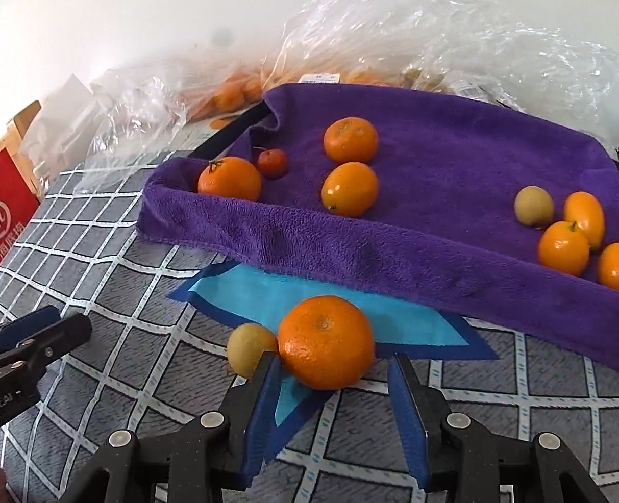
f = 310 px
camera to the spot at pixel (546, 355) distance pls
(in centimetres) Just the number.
11.3
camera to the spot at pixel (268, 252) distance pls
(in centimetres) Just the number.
16.4
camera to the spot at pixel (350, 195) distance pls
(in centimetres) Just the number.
17.5
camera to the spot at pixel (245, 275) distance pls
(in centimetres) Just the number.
17.4
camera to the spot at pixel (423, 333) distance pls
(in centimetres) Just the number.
13.5
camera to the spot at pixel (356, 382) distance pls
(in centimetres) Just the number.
12.5
